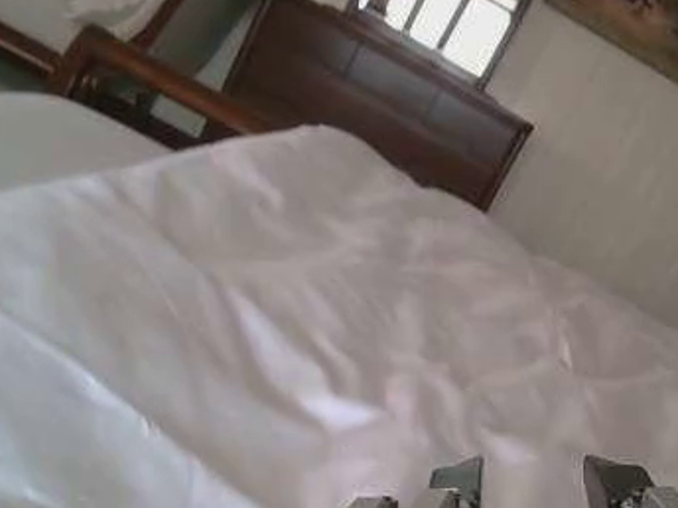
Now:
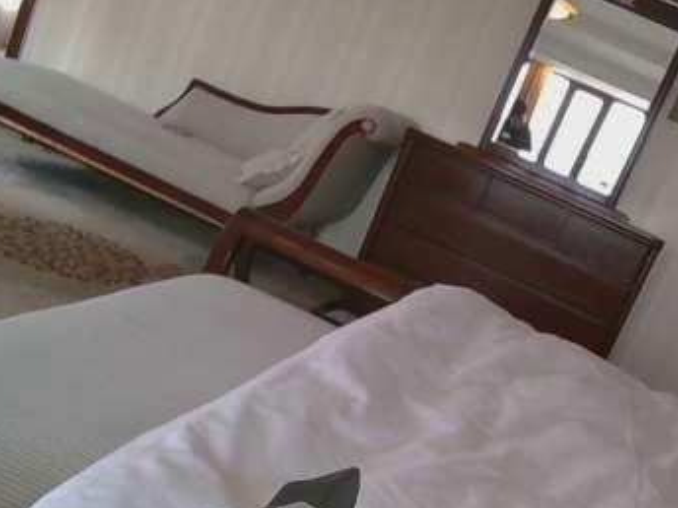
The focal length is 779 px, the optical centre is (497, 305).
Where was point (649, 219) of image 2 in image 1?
[518, 104]
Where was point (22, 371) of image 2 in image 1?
out of view
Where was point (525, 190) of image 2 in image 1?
[395, 59]
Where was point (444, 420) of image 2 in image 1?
[359, 235]
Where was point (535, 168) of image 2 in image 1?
[404, 41]
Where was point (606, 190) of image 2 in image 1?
[474, 72]
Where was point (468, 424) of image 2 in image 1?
[381, 243]
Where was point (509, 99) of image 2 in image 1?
out of view
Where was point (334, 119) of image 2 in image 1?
out of view
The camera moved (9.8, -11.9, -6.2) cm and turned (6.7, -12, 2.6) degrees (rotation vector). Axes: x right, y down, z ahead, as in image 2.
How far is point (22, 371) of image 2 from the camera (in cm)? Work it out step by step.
Match in image 1: out of view, so can't triangulate
Estimated depth ≈ 102.9 cm
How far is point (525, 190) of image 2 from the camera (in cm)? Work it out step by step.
Match in image 1: (395, 59)
Lens distortion: small
Without the rotation = (395, 59) rotated by (-6.7, 12, -2.6) degrees = (551, 159)
Parallax in y = 159 - 190 = -31 px
Pixels from centre = 159 - 305 = -146 px
Depth = (focal length * move down - pixels from centre * move ahead) / parallax = (779 * (-11.9) - (-146) * (-6.2)) / (-31) = (-9270.1 - 905.2) / (-31) = -10175.3 / (-31) = 328.2 cm
